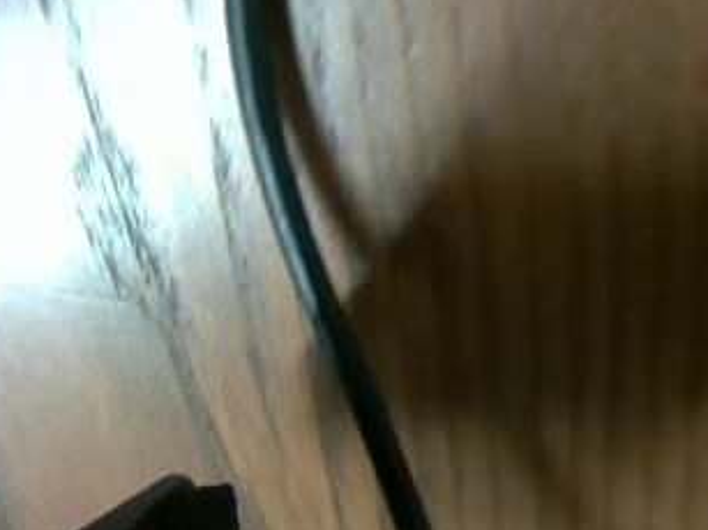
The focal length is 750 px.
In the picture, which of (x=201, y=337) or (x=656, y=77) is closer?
(x=656, y=77)

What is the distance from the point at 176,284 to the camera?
4.44 inches

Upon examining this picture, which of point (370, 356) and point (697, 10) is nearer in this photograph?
point (697, 10)

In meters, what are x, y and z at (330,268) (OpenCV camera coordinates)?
(-0.003, 0.000, 0.107)

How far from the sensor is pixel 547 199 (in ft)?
0.316

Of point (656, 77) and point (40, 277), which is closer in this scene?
point (656, 77)

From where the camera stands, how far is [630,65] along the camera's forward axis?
87 mm

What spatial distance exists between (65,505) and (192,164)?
67mm

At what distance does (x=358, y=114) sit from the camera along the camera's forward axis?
97 millimetres

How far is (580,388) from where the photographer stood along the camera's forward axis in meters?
0.108

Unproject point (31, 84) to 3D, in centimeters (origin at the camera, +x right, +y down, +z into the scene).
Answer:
(-4.0, -2.3, 10.4)

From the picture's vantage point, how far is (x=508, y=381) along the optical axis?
109mm

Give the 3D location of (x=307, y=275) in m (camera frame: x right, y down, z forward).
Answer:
(-0.006, 0.001, 0.107)

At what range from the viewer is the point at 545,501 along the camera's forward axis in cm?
11.8

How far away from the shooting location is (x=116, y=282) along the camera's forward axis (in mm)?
115

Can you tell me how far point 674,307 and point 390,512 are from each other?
5.6 cm

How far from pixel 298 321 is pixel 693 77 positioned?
0.064 m

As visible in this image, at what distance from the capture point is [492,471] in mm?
117

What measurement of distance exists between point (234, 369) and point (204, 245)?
0.020m

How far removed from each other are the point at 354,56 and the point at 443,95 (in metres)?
0.012
